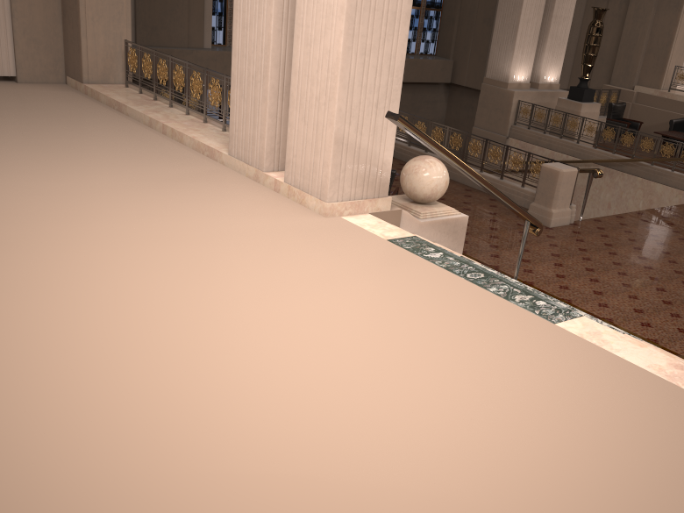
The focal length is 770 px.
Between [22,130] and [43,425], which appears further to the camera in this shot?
[22,130]

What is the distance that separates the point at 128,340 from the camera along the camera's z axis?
4.32 meters

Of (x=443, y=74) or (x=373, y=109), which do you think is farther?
(x=443, y=74)

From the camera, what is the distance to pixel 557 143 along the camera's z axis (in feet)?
53.5

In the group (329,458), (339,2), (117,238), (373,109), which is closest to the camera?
(329,458)

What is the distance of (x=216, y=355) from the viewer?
14.0ft

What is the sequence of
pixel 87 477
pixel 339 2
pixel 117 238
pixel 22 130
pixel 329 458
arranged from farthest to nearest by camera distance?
pixel 22 130, pixel 339 2, pixel 117 238, pixel 329 458, pixel 87 477

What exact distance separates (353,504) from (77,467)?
3.82 feet

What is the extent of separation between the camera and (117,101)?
10.2 meters

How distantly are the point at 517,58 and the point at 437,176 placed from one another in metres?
10.3

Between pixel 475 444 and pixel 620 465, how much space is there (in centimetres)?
71

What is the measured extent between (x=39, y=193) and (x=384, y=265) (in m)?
3.01

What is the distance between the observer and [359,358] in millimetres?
4398

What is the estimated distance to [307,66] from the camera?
6851 mm

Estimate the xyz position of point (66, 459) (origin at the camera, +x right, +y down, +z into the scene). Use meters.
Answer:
(-1.17, 0.86, 3.25)

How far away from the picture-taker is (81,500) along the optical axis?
9.85 feet

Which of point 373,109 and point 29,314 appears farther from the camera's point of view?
point 373,109

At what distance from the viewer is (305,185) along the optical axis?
7.10 meters

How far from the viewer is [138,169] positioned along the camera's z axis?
7.71 metres

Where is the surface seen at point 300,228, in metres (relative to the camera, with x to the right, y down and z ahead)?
(-0.34, -0.23, 6.53)

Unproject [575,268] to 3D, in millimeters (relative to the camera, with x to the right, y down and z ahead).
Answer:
(2842, 147, 9334)

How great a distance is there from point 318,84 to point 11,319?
133 inches

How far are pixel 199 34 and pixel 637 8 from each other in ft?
35.6
